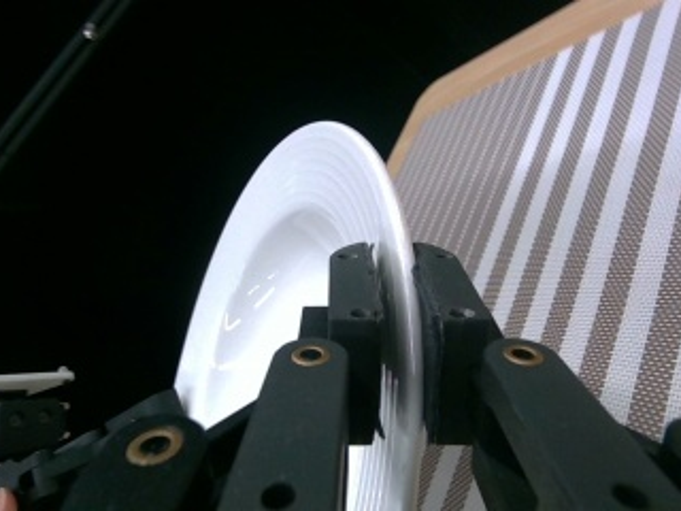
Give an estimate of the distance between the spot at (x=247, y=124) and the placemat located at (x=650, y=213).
About 1003 mm.
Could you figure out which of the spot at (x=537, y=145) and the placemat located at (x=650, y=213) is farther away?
The spot at (x=537, y=145).
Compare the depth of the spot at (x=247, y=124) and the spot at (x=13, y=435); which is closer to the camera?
The spot at (x=13, y=435).
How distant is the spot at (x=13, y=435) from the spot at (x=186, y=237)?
About 810 mm.
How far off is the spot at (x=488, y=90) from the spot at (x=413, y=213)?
About 118 mm.
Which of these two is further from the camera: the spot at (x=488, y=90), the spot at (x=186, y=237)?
The spot at (x=186, y=237).
